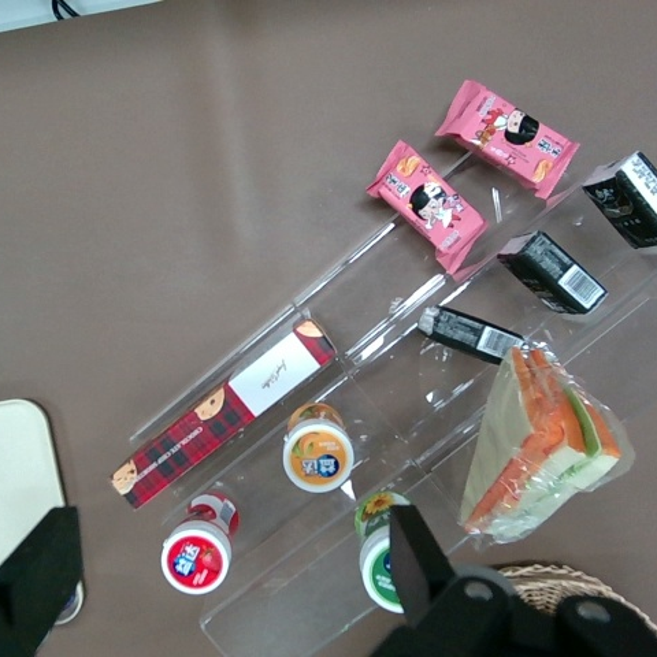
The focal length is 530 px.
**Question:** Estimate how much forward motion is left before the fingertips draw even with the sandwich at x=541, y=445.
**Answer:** Approximately 6.5in.

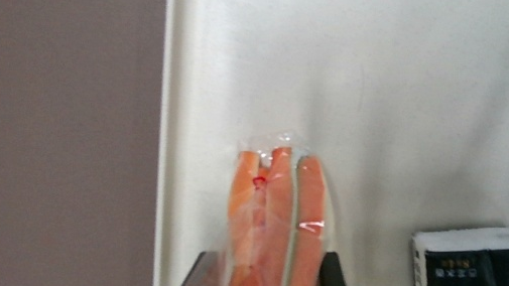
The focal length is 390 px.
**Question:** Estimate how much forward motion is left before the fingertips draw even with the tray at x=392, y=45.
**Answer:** Approximately 1.6in.

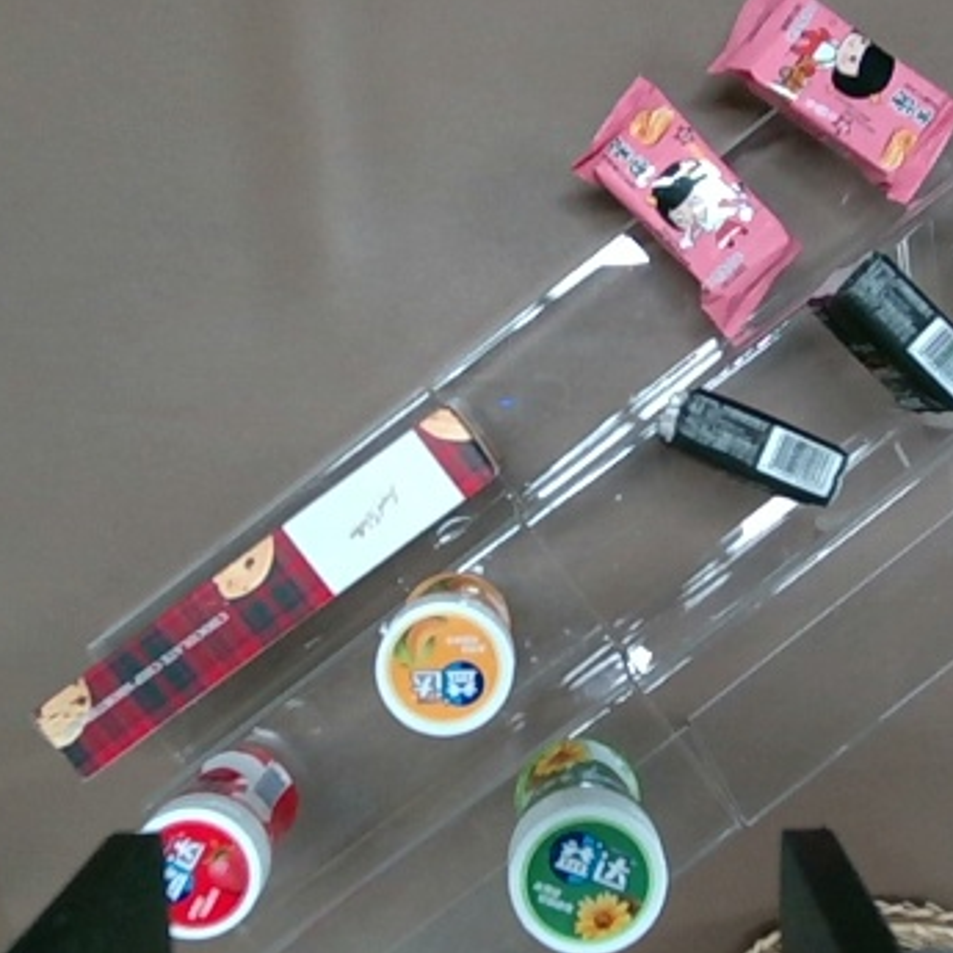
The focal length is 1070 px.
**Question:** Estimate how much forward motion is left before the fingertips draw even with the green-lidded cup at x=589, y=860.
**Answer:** Approximately 7.7in.

